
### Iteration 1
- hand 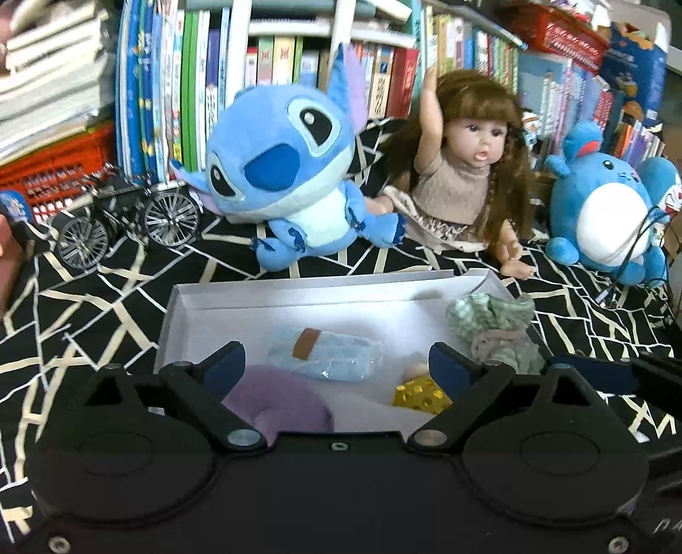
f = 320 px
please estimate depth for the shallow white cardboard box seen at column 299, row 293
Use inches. Looking through the camera, the shallow white cardboard box seen at column 299, row 293 is about 10.5 in away.
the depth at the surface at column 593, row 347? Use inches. The picture puts the surface at column 593, row 347 at a depth of 11.0 in.
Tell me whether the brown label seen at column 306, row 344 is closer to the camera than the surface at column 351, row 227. yes

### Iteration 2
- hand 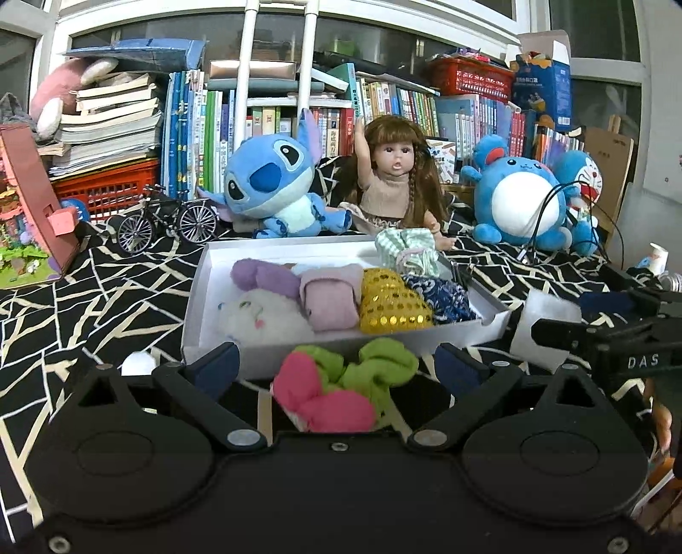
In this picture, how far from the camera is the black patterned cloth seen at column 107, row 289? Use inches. The black patterned cloth seen at column 107, row 289 sits 12.9 in from the camera.
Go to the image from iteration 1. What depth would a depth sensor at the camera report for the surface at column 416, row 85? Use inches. Seen from the camera, the surface at column 416, row 85 lies at a depth of 13.8 in.
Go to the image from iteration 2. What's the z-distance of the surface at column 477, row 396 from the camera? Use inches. Along the camera's viewing axis, the surface at column 477, row 396 is 2.8 in out.

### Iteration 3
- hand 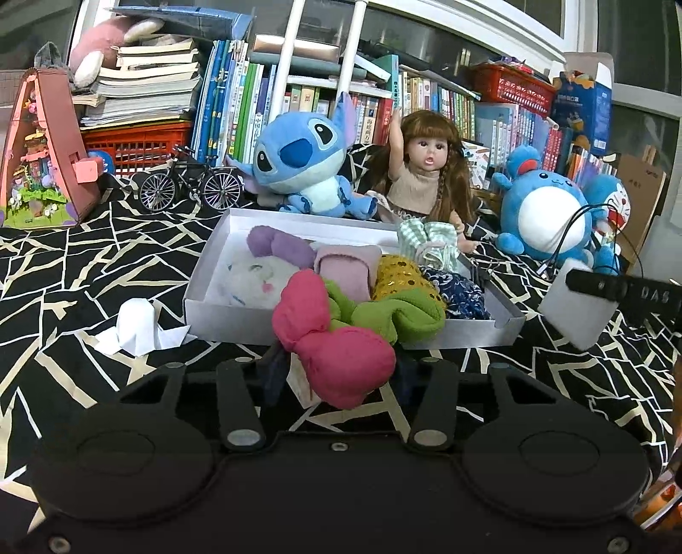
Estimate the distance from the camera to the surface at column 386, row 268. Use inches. Measured from the camera, the surface at column 386, row 268 is 12.4 in away.
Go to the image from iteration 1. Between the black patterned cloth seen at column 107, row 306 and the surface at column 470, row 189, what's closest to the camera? The black patterned cloth seen at column 107, row 306 and the surface at column 470, row 189 differ in depth, and the closer of them is the black patterned cloth seen at column 107, row 306.
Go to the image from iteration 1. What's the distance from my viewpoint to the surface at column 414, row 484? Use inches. The distance from the camera to the surface at column 414, row 484 is 1.8 in.

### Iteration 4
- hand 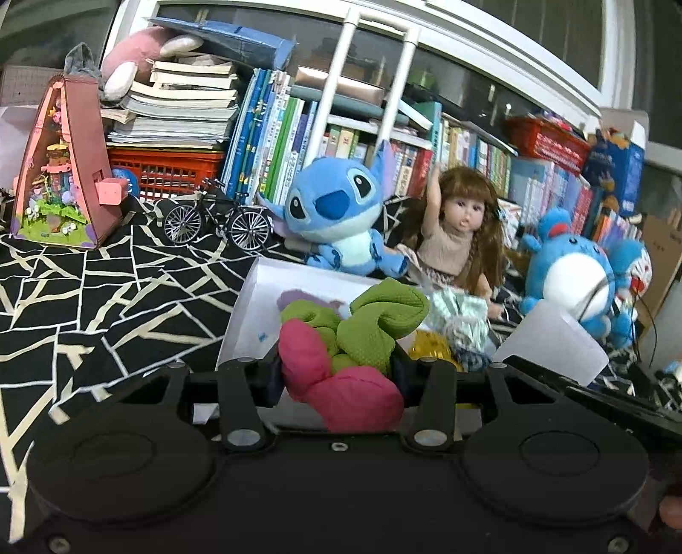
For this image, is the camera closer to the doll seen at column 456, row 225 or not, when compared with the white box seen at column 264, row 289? no
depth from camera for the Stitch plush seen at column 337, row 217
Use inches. The range from the camera to the Stitch plush seen at column 337, row 217 is 17.4 in.
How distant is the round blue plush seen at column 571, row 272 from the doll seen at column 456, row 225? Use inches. The actual distance between the doll seen at column 456, row 225 and the round blue plush seen at column 571, row 272 is close to 10.2 in.
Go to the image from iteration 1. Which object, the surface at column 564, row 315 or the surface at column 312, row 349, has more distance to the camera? Between the surface at column 564, row 315 and the surface at column 312, row 349, the one lying at greater depth is the surface at column 564, row 315.
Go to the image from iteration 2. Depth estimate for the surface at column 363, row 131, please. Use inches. The surface at column 363, row 131 is at a depth of 20.2 in.
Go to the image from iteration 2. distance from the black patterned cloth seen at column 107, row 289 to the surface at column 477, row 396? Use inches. The real-world distance between the black patterned cloth seen at column 107, row 289 and the surface at column 477, row 396 is approximately 16.5 in.
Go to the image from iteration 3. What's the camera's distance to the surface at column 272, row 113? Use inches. The estimated depth of the surface at column 272, row 113 from the camera is 19.7 in.
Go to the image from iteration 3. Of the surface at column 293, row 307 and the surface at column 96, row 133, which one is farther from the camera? Between the surface at column 96, row 133 and the surface at column 293, row 307, the object deeper in the scene is the surface at column 96, row 133.
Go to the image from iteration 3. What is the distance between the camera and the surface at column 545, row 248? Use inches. The picture puts the surface at column 545, row 248 at a depth of 20.6 in.
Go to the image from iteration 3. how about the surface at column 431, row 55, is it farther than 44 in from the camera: no
